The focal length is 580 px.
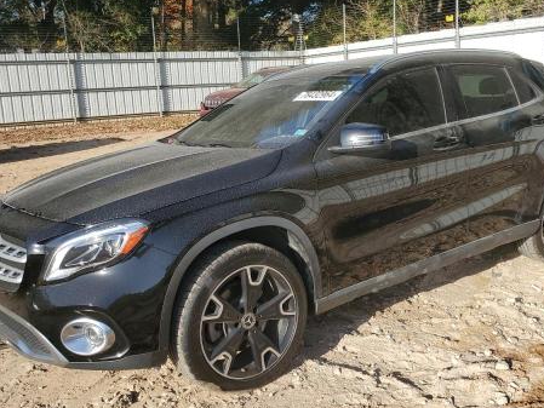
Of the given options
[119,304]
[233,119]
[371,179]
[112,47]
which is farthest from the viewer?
[112,47]

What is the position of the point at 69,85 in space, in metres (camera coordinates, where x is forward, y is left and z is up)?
(18.50, 6.31, 3.70)

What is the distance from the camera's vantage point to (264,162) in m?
3.00

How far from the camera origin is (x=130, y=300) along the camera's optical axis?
252 cm

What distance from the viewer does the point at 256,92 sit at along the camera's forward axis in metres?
4.17

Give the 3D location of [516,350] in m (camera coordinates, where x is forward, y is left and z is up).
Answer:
(3.21, -1.38, -0.82)

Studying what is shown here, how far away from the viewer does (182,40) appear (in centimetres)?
2289

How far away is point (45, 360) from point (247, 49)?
2331cm

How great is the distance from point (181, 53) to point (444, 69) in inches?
690

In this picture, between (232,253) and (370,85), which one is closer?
(232,253)

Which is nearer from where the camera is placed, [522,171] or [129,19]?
[522,171]

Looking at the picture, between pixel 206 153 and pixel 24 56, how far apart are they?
16338 millimetres

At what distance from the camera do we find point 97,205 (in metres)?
2.69

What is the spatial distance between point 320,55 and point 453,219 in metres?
18.6

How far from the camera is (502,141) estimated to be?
390 centimetres

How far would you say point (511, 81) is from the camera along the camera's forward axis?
166 inches

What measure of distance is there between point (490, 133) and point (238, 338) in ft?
7.27

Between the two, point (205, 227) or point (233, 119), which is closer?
point (205, 227)

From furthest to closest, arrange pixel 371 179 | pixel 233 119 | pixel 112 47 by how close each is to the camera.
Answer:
1. pixel 112 47
2. pixel 233 119
3. pixel 371 179

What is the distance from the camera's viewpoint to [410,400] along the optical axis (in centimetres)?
279

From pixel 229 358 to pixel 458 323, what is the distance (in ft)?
5.20

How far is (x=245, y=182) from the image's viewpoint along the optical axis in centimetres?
288

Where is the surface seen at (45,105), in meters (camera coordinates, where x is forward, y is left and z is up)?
(18.08, 6.90, 2.99)
